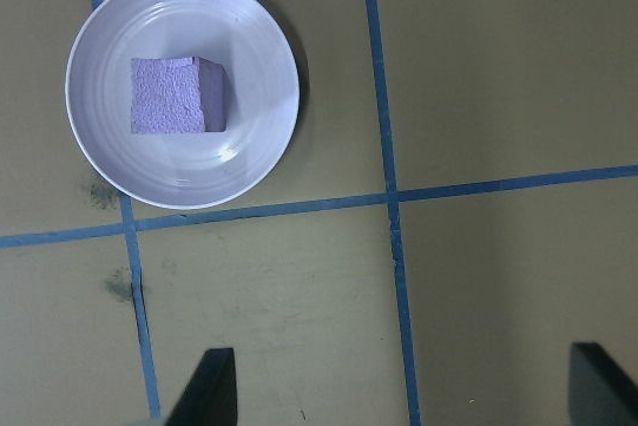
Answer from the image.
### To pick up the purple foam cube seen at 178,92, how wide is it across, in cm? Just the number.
7.4

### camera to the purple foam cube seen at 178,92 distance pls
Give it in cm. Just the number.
42.2

